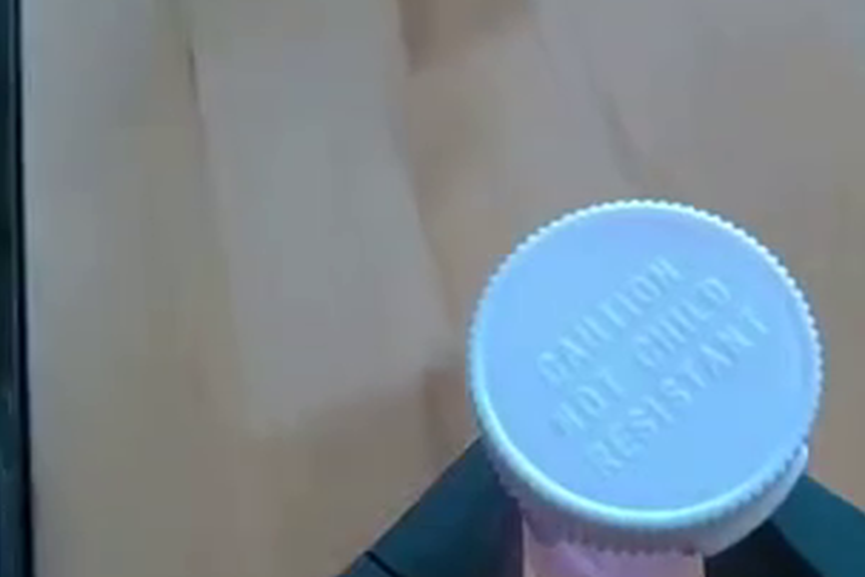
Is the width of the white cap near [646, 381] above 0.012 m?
Yes

